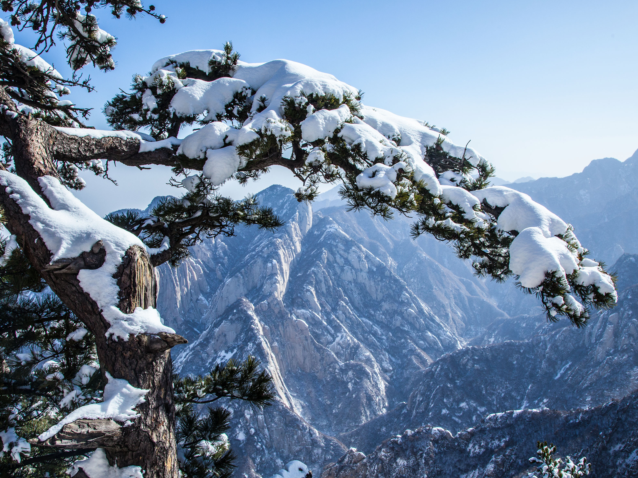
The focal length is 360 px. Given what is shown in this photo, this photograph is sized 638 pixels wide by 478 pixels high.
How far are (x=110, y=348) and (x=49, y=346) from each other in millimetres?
3355

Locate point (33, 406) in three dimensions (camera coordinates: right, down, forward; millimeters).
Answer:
(-6540, 3821, 8064)

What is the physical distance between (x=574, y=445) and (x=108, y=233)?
158 feet

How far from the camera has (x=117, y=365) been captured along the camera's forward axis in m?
2.62

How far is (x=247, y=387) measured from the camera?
3910 millimetres

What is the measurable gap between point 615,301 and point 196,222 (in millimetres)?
4669

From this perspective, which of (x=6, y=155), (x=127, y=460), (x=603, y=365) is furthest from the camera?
(x=603, y=365)

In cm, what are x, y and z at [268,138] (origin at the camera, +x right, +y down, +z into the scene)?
(-57, -113, 397)

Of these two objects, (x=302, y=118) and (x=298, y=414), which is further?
(x=298, y=414)

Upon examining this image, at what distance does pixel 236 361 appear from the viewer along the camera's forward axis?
3.83m

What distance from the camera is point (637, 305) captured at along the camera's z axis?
246ft

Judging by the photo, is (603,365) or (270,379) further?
(603,365)

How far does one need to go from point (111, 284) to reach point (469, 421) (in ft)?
261

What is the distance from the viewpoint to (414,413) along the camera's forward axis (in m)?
71.5

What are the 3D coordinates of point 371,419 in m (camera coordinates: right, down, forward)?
(11.66, 40.22, 80.56)

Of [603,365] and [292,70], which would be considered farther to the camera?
[603,365]

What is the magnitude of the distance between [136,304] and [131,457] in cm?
106

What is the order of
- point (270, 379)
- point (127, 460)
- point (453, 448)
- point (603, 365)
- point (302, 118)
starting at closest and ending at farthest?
1. point (127, 460)
2. point (270, 379)
3. point (302, 118)
4. point (453, 448)
5. point (603, 365)

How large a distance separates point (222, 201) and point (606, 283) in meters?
4.33

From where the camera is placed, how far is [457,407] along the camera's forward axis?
2815 inches

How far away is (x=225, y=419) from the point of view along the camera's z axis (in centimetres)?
428

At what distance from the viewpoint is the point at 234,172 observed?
402 centimetres

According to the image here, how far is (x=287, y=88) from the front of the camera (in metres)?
4.71
